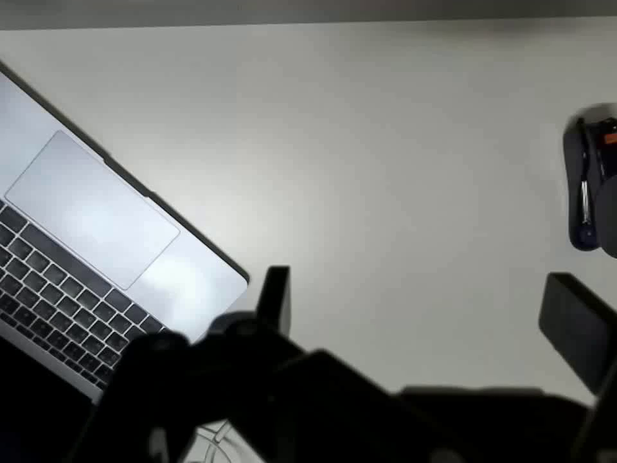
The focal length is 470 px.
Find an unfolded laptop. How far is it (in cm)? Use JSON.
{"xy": [72, 222], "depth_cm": 43.5}
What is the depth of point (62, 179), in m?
0.425
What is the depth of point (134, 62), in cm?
40.5
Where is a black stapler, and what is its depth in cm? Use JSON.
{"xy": [613, 183], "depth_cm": 41.1}
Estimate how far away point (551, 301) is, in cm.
15.5
